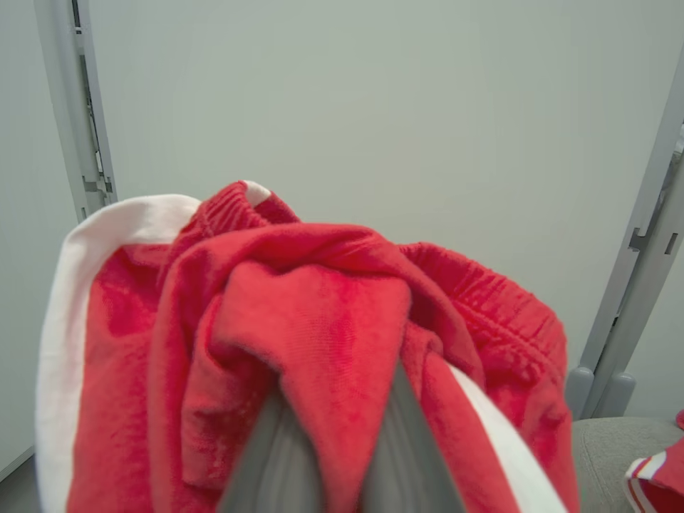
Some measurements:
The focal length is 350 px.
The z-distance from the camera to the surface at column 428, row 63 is 52 cm.
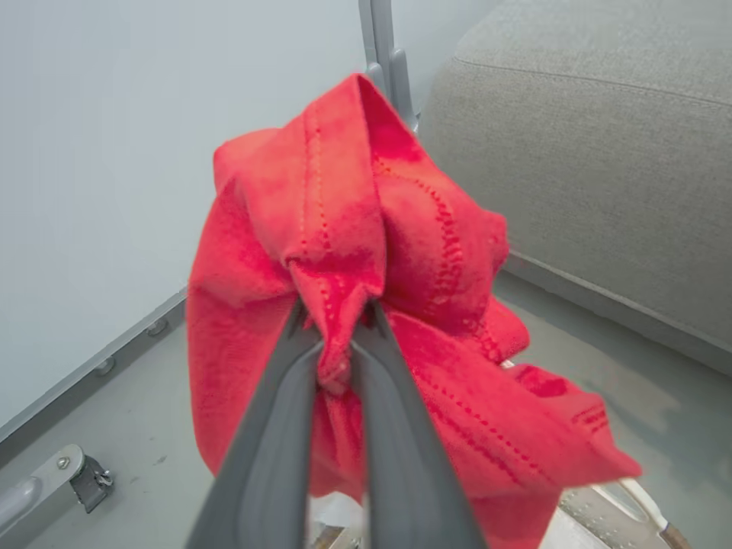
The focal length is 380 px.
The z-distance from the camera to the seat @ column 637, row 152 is 34 cm.
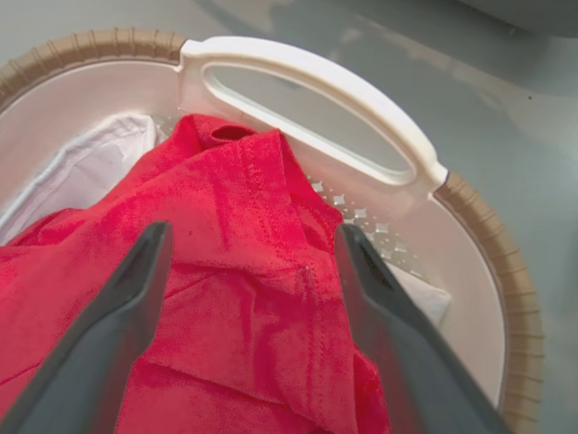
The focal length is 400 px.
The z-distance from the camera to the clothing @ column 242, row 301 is 16 cm.
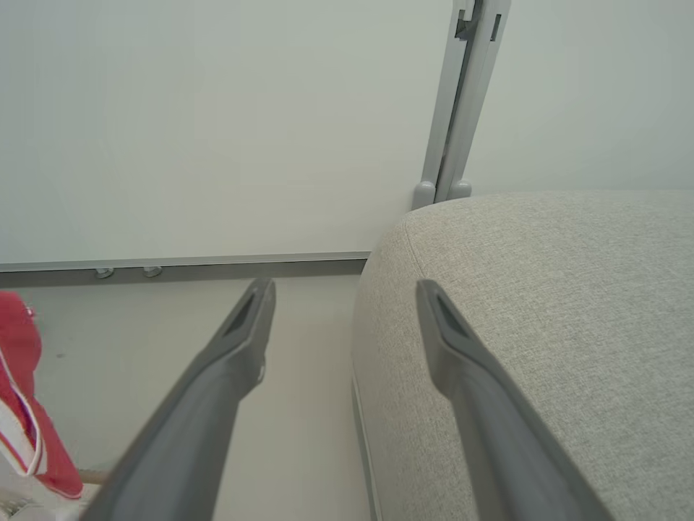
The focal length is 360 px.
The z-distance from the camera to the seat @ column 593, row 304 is 24 cm.
